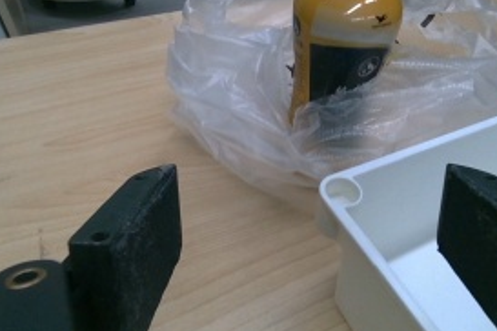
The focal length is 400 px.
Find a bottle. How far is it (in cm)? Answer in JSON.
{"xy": [348, 6], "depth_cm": 19.0}
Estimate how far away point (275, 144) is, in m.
0.192
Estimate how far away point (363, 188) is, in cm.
19.0
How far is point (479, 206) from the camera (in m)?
0.084
